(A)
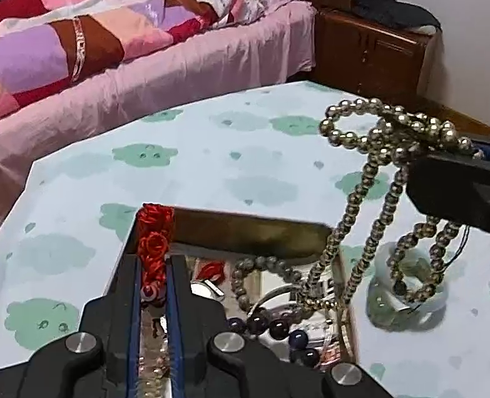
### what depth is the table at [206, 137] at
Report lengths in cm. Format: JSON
{"result_cm": 42.8}

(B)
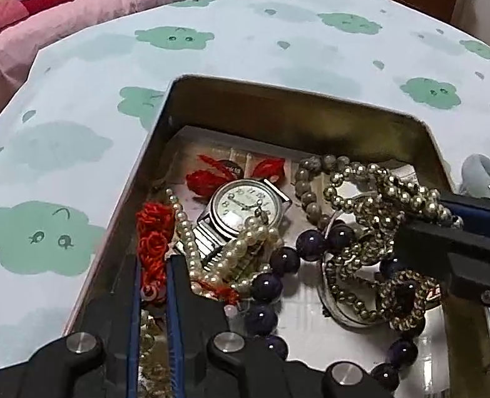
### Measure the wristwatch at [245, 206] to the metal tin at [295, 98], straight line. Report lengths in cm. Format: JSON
{"result_cm": 6.7}

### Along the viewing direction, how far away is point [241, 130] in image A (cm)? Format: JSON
{"result_cm": 44.7}

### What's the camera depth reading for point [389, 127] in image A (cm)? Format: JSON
{"result_cm": 11.1}

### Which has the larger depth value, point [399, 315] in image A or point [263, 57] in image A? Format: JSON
{"result": "point [263, 57] in image A"}

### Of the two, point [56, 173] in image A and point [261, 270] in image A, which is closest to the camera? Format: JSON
{"result": "point [261, 270] in image A"}

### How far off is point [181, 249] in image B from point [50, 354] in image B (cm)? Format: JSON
{"result_cm": 10.4}

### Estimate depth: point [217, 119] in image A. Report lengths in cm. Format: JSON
{"result_cm": 45.7}

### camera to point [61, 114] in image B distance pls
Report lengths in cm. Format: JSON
{"result_cm": 22.6}

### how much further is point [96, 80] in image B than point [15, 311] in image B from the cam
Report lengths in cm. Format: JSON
{"result_cm": 11.5}

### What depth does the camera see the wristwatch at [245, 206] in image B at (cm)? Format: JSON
{"result_cm": 18.4}

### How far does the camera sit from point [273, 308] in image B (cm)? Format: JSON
{"result_cm": 16.5}

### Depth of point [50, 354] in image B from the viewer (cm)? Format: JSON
{"result_cm": 6.9}

